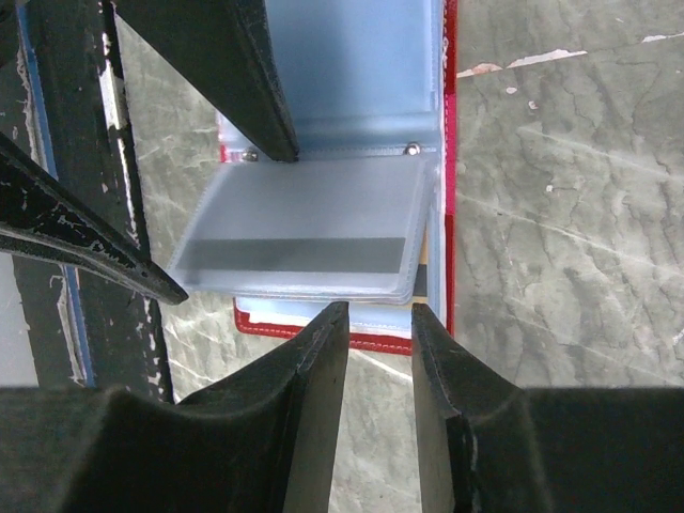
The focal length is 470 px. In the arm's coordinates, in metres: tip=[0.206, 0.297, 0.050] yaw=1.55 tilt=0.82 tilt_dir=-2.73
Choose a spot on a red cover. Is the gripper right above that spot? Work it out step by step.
Red cover: at (372, 342)
Where the gripper would land: (422, 288)
Gap right in the picture ≈ -0.021 m
Gap up in the picture ≈ -0.024 m
Picture right, in the arm's axes = (cos(yaw), sin(yaw)) = (cos(1.55), sin(1.55)) = (0.021, 1.000)
Picture up, in the arm's axes = (-sin(yaw), cos(yaw)) = (-1.000, 0.021)
Move = gap right × picture right + gap up × picture up = -0.021 × (0.021, 1.000) + (-0.024) × (-1.000, 0.021) = (0.024, -0.022) m
New position = tip + move = (0.206, 0.297) + (0.024, -0.022) = (0.230, 0.275) m
Distance to move = √(0.024² + (-0.022)²) = 0.033 m
Lined up (within 0.02 m)? 0.033 ≥ 0.02, so no
